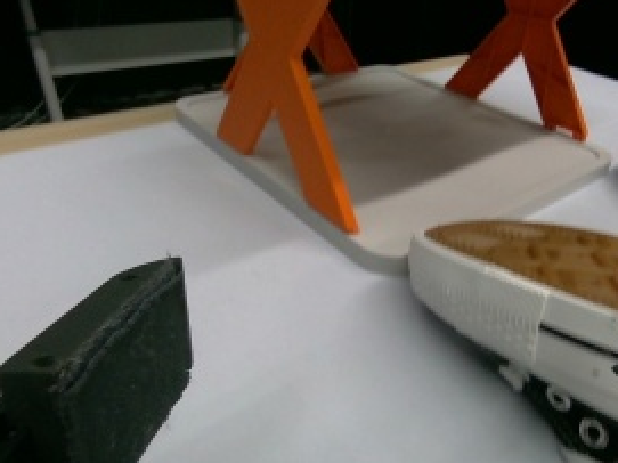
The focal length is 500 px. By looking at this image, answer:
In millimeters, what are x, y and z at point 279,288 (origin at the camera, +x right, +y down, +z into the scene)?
(-13, 27, 235)

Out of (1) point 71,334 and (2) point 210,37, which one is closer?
(1) point 71,334

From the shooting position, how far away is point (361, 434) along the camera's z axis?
0.557 ft

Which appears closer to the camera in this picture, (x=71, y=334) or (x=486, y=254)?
(x=71, y=334)

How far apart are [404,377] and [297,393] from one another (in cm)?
4.3

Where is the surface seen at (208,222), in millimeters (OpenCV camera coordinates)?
(-54, -5, 280)

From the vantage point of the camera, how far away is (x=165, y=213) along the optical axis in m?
0.29

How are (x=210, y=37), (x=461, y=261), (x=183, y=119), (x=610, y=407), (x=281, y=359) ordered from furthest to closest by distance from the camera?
(x=210, y=37) → (x=183, y=119) → (x=281, y=359) → (x=461, y=261) → (x=610, y=407)

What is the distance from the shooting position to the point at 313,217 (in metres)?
0.27

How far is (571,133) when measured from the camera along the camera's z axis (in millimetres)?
380

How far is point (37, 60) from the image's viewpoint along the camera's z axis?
1727 millimetres

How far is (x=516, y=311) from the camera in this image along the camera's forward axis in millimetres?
157

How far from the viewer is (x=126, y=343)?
0.243ft

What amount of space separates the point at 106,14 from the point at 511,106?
1842mm

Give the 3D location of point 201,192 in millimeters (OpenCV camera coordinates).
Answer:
(-64, -23, 307)

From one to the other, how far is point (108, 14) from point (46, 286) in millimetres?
1967

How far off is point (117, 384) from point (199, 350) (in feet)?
0.44

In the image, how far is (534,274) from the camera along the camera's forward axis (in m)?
0.16

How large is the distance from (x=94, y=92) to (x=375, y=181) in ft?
6.97

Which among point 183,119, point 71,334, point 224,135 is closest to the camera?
point 71,334

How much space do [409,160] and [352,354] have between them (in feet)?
0.57

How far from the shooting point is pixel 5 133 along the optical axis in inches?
14.47

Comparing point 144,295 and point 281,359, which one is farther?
point 281,359
